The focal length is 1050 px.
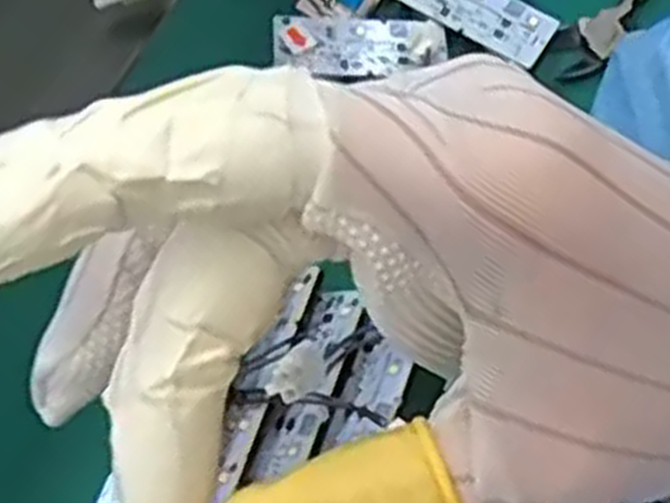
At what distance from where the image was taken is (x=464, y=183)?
0.462ft

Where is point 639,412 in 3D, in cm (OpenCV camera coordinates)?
(4.6, 2.4, 15.4)

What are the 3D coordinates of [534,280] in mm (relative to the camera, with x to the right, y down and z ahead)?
(28, 4, 145)

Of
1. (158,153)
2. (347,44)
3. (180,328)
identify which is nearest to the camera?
(158,153)

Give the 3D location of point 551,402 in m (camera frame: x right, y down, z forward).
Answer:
(0.032, 0.022, 0.152)

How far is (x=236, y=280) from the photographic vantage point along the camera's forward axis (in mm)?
157

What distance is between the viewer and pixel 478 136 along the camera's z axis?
0.465 feet

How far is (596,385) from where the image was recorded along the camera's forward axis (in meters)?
0.15

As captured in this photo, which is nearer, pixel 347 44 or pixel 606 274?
pixel 606 274

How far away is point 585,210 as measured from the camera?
14.3 centimetres

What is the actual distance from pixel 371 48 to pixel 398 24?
0.01 metres

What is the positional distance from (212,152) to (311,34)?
10.22 inches

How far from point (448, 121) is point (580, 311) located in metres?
0.03

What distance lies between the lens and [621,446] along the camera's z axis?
0.15 meters

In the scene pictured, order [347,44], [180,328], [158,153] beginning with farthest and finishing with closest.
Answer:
[347,44]
[180,328]
[158,153]

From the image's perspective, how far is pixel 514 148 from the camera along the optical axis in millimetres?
142

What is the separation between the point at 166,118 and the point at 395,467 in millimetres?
63

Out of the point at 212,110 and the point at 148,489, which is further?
the point at 148,489

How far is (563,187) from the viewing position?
0.467ft

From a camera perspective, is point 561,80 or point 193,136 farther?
point 561,80

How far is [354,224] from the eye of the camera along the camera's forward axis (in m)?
0.14

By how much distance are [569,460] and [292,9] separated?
0.894 feet
